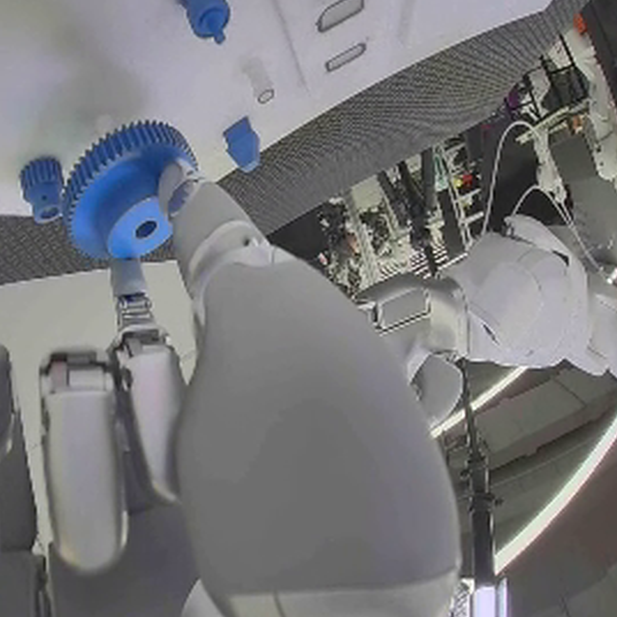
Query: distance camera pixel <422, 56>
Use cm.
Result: 21.3 cm.
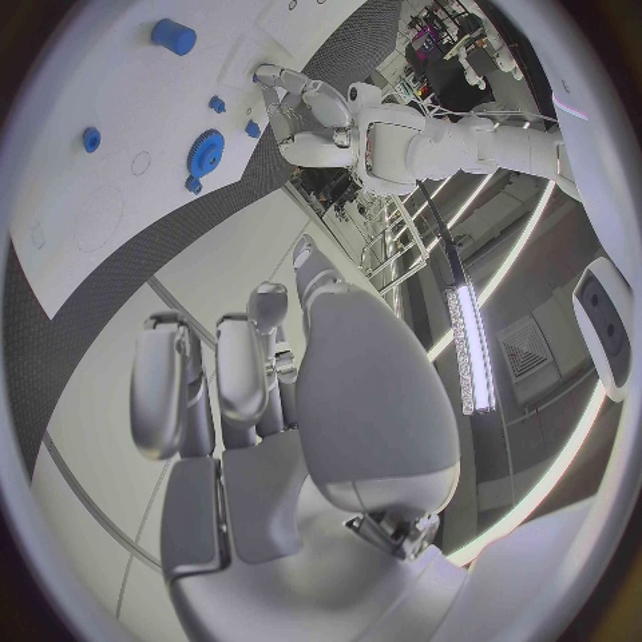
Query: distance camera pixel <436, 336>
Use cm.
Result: 238.4 cm.
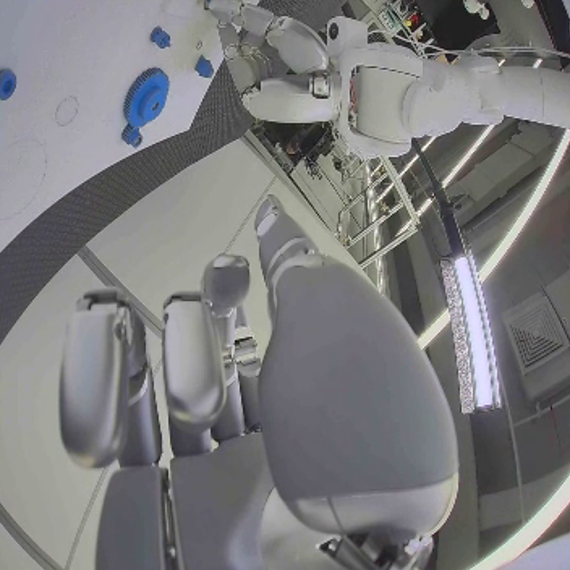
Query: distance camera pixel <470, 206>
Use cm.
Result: 263.1 cm.
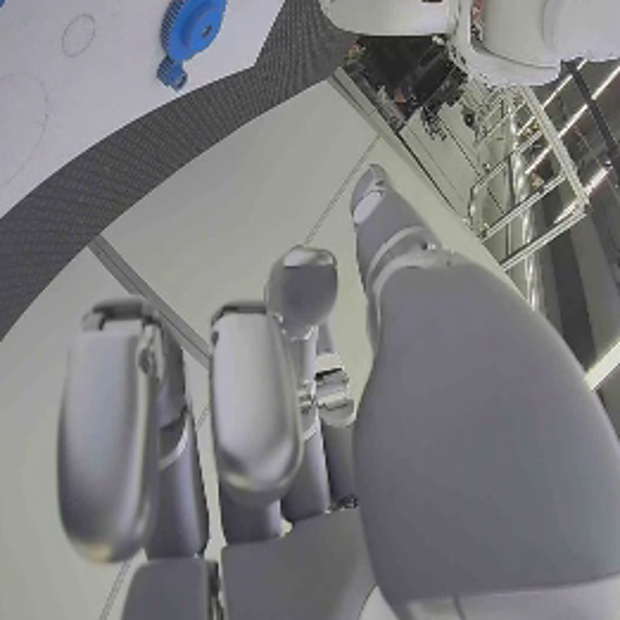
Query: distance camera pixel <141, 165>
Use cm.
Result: 35.9 cm.
